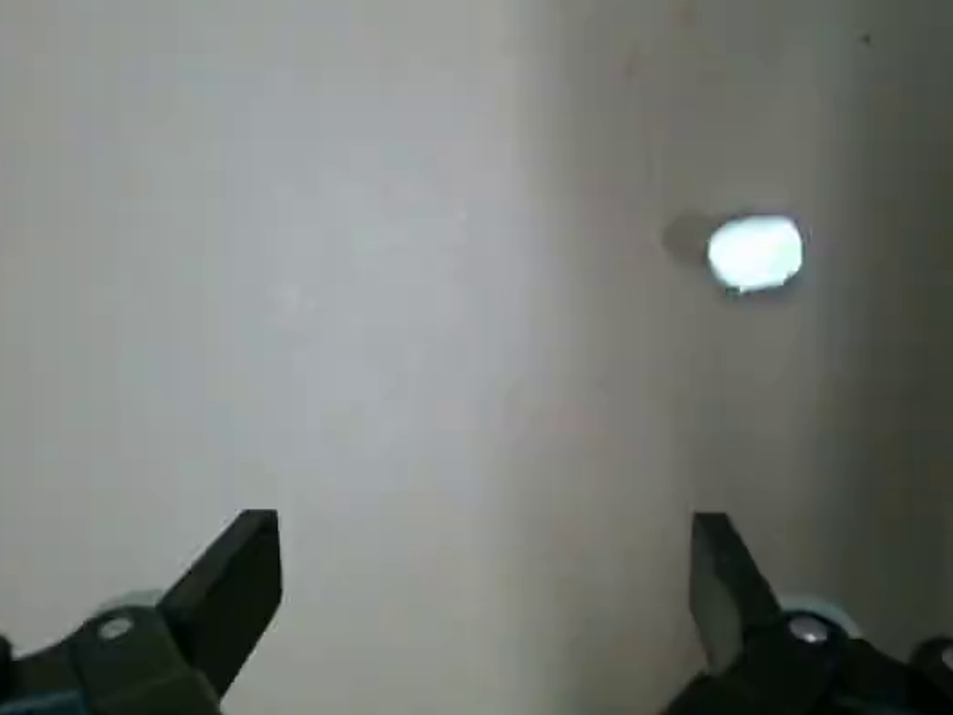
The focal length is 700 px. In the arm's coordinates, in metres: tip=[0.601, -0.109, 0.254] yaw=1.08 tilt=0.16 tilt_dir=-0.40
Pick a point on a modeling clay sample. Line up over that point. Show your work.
Modeling clay sample: at (755, 250)
Spot straight below the gripper: (512, 258)
Gap right in the image ≈ 0.131 m
Gap up in the image ≈ 0.009 m
Image right, in the arm's axes = (cos(yaw), sin(yaw)) = (cos(1.08), sin(1.08)) = (0.471, 0.882)
Image up, in the arm's axes = (-sin(yaw), cos(yaw)) = (-0.882, 0.471)
Move = gap right × image right + gap up × image up = 0.131 × (0.471, 0.882) + 0.009 × (-0.882, 0.471) = (0.054, 0.120) m
New position = tip + move = (0.601, -0.109) + (0.054, 0.120) = (0.655, 0.011) m
Distance to move = √(0.054² + 0.120²) = 0.132 m
Already lined up (within 0.02 m)? 0.132 ≥ 0.02, so no
